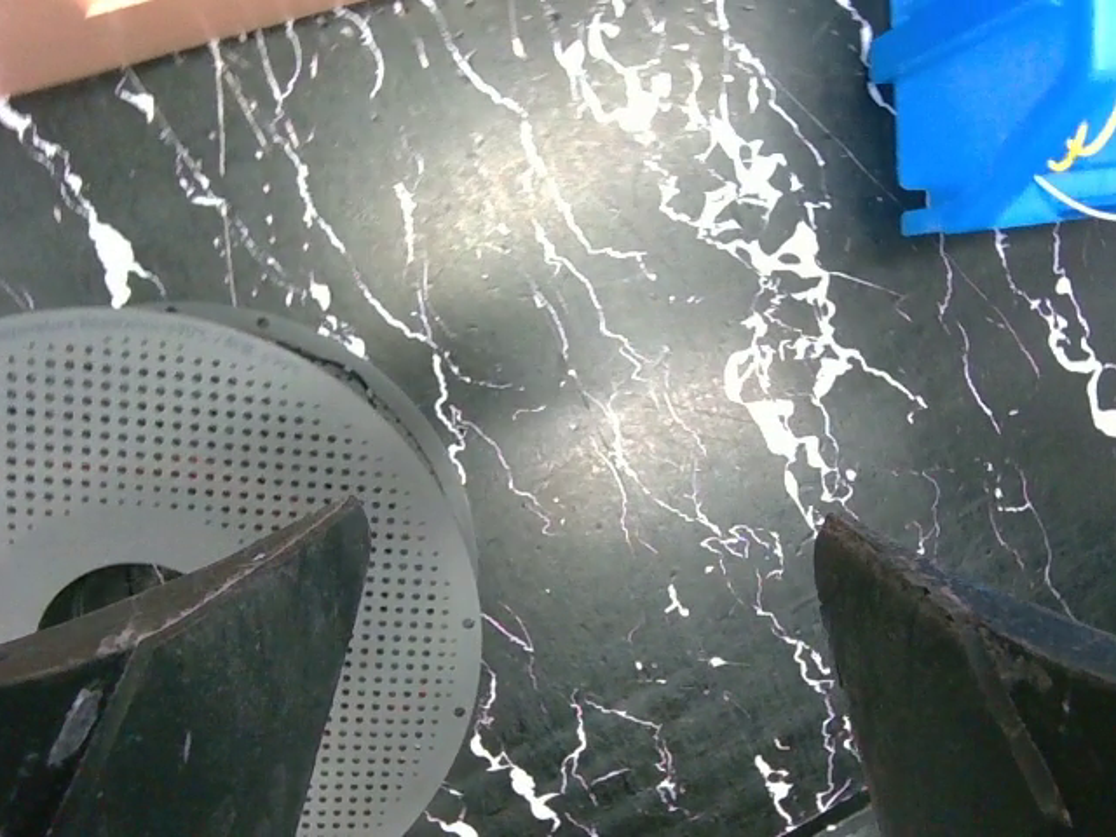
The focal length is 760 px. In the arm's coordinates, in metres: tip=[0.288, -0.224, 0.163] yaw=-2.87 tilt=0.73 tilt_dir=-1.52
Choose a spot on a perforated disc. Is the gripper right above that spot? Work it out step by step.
Perforated disc: at (100, 436)
Going straight down, the gripper lands at: (517, 409)
Error right in the image ≈ -0.120 m
Error up in the image ≈ 0.005 m, ignoring height (the point only appears below the landing spot because of the viewpoint)
Image right, in the arm's axes = (cos(yaw), sin(yaw)) = (cos(-2.87), sin(-2.87)) = (-0.963, -0.268)
Image up, in the arm's axes = (-sin(yaw), cos(yaw)) = (0.268, -0.963)
Move = error right × image right + error up × image up = -0.120 × (-0.963, -0.268) + 0.005 × (0.268, -0.963) = (0.117, 0.027) m
New position = tip + move = (0.288, -0.224) + (0.117, 0.027) = (0.405, -0.197) m
Distance to move = √(0.117² + 0.027²) = 0.120 m
Lined up (within 0.02 m)? 0.120 ≥ 0.02, so no
